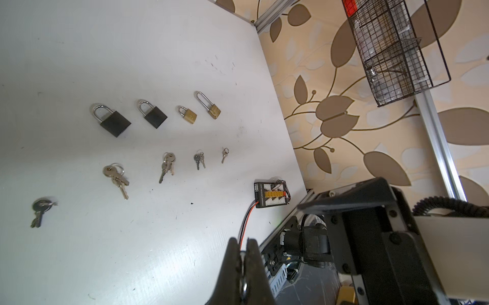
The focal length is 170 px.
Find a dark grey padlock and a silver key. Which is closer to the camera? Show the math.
Dark grey padlock: pixel (116, 123), depth ≈ 28.0 cm
Silver key: pixel (197, 155), depth ≈ 38.1 cm
Compare the depths: 28.0 < 38.1
Closer to the camera: dark grey padlock
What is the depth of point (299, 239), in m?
0.459
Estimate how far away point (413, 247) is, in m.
0.125
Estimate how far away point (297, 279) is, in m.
0.523
